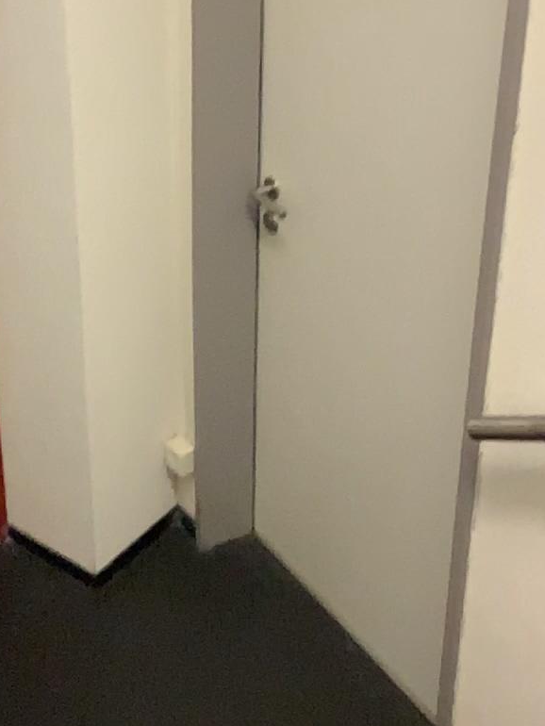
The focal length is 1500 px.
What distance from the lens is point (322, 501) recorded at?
11.6ft

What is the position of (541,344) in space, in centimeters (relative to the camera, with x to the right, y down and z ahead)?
(43, -3, 245)

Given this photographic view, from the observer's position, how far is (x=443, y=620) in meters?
2.91

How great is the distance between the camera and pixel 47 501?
12.0 feet

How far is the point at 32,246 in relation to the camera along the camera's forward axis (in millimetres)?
3265

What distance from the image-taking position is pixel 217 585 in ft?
12.3

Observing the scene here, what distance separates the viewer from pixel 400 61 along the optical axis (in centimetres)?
278

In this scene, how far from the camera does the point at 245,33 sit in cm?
311

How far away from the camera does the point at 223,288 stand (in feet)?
11.4

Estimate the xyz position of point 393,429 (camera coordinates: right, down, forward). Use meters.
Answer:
(0.25, 0.14, 3.19)

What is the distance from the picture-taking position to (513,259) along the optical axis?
242cm

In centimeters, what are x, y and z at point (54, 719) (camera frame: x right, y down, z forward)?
(-48, 79, 336)
